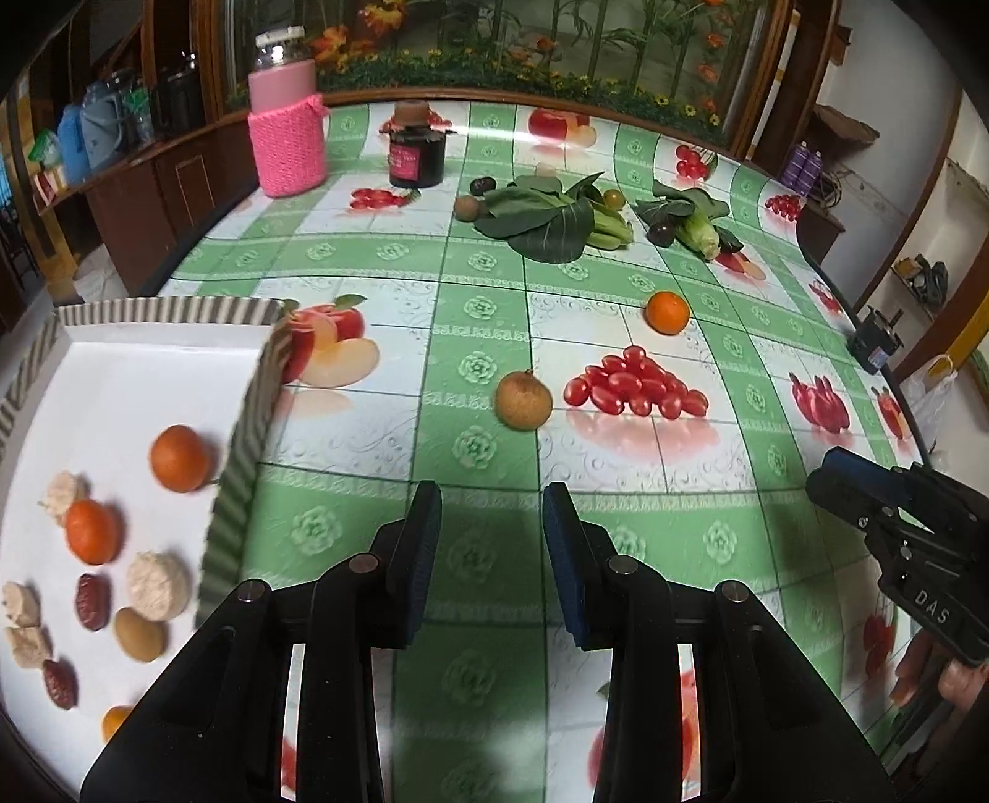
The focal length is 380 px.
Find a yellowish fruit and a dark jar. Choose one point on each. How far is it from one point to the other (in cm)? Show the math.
Yellowish fruit: at (523, 403), depth ≈ 17.1 cm
Dark jar: at (417, 149), depth ≈ 29.8 cm
Difference across the image ≈ 25.4 cm
Depth difference = 29.8 - 17.1 = 12.7 cm
Straight-line distance = √(difference across the image² + depth difference²) = √(25.4² + 12.7²) = 28.4 cm
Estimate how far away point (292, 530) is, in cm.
14.2
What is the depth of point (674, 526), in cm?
16.4
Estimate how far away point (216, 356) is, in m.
0.178
